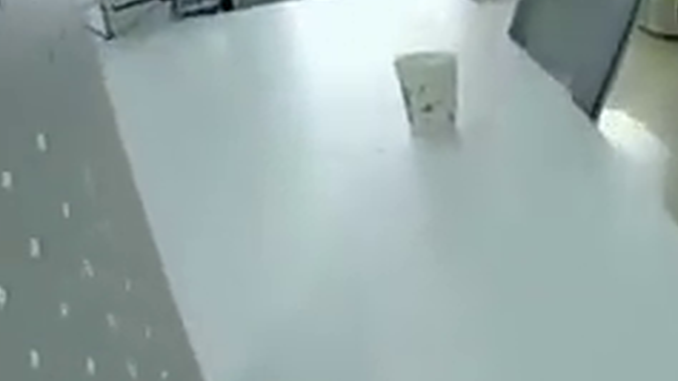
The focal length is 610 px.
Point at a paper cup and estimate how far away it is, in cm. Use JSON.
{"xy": [427, 75], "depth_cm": 62.1}
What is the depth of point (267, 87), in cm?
91.7
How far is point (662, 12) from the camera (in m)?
3.45
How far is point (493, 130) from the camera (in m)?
0.64
